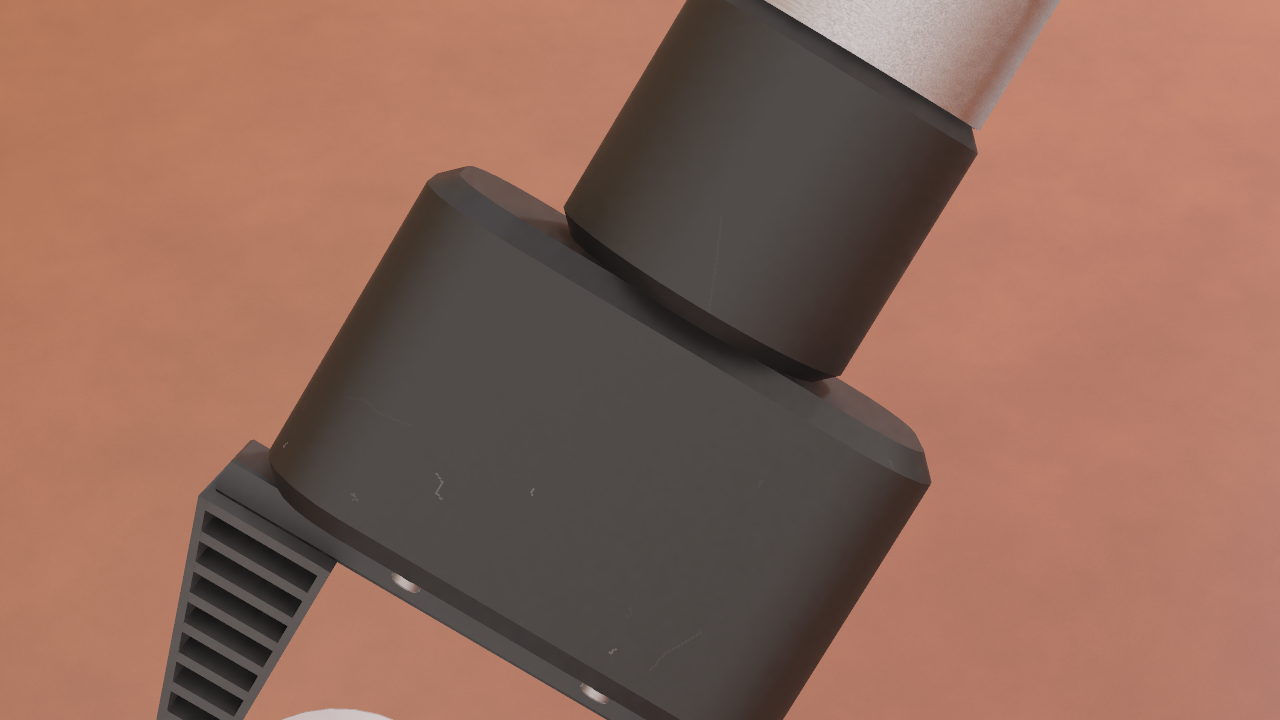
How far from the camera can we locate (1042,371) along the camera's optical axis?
0.98 meters

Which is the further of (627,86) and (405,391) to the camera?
(627,86)

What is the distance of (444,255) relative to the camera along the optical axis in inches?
15.43

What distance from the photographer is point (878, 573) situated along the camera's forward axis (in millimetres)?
896

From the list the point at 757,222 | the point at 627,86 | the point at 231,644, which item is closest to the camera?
the point at 757,222

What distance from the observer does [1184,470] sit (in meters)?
0.93

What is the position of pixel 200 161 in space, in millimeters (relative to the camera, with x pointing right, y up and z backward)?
(-185, 83, -1099)

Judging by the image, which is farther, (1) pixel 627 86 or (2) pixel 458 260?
(1) pixel 627 86

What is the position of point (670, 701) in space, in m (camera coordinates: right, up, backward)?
(0.005, -0.052, -0.399)

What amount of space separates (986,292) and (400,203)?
0.24 m

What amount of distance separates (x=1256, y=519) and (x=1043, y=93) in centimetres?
27.4

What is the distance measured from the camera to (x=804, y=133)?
385 millimetres

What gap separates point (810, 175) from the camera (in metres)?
0.39

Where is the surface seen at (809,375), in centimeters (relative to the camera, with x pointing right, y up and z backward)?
(2.6, -0.2, -40.2)

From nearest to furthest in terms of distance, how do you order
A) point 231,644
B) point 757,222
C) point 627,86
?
point 757,222 < point 231,644 < point 627,86

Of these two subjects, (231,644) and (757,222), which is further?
(231,644)

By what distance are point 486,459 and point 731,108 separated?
0.06 meters

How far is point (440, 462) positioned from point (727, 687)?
5.6 cm

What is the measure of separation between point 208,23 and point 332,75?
0.248ft

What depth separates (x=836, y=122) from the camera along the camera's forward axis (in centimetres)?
38.4

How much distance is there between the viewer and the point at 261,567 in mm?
406

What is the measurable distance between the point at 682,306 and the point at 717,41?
0.131 ft

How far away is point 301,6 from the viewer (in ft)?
3.92
